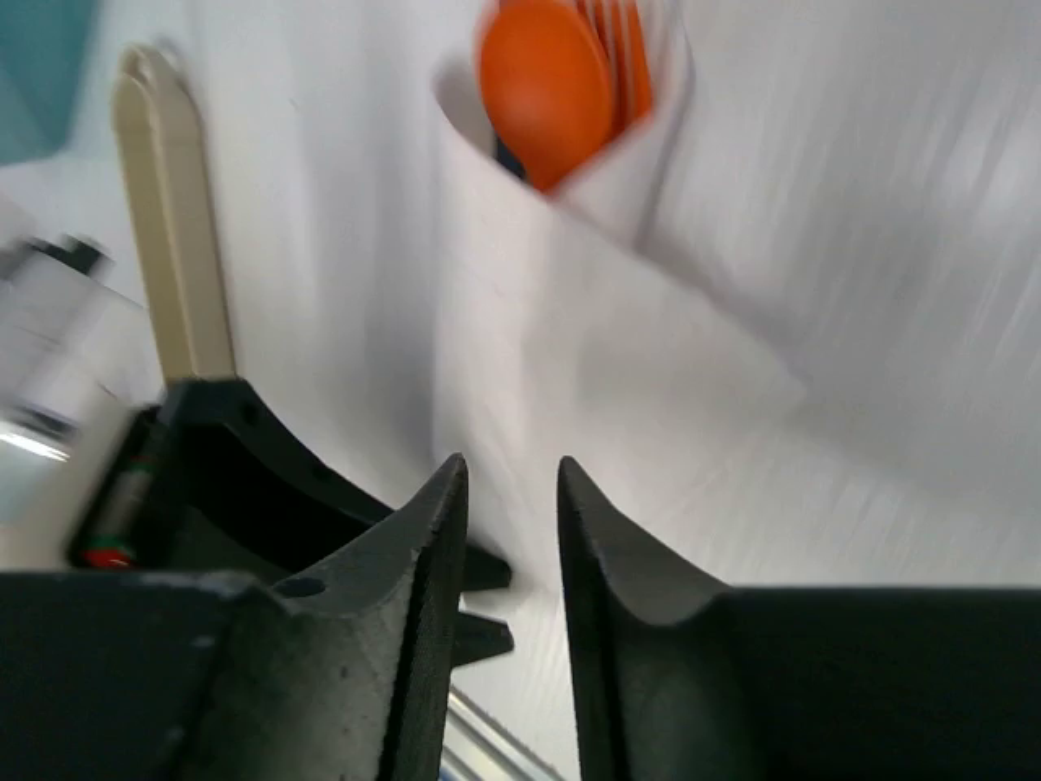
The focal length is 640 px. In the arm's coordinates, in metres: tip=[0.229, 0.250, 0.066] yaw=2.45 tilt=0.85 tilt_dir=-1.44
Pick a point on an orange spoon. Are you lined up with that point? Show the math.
Orange spoon: at (544, 74)
Spot straight below the gripper: (628, 406)
Offset right in the picture ≈ -0.017 m
Offset up in the picture ≈ 0.088 m
Picture right, in the arm's axes = (cos(yaw), sin(yaw)) = (cos(2.45), sin(2.45)) = (-0.770, 0.638)
Picture up, in the arm's axes = (-sin(yaw), cos(yaw)) = (-0.638, -0.770)
Move = offset right · picture right + offset up · picture up = -0.017 · (-0.770, 0.638) + 0.088 · (-0.638, -0.770) = (-0.043, -0.079) m
Goal = tip + move = (0.229, 0.250) + (-0.043, -0.079) = (0.186, 0.171) m
Length of the move = √((-0.043)² + (-0.079)²) = 0.090 m
Lined up (within 0.02 m)? 0.090 ≥ 0.02, so no
